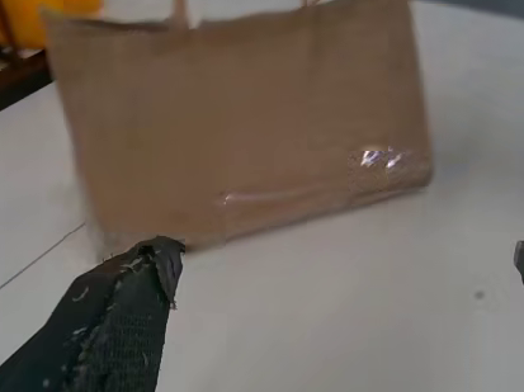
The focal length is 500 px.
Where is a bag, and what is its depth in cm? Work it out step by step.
Pixel: (245, 123)
Edges: (63, 109), (412, 20)
Apparent size = √((412 - 63)² + (109 - 20)²) = 360 px
Actual size ≈ 20.6 cm
Distance = focal length × actual size / apparent size = 500 × 20.6 / 360 = 28.6 cm
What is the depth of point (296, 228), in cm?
30.1
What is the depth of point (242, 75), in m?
0.280
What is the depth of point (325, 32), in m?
0.291
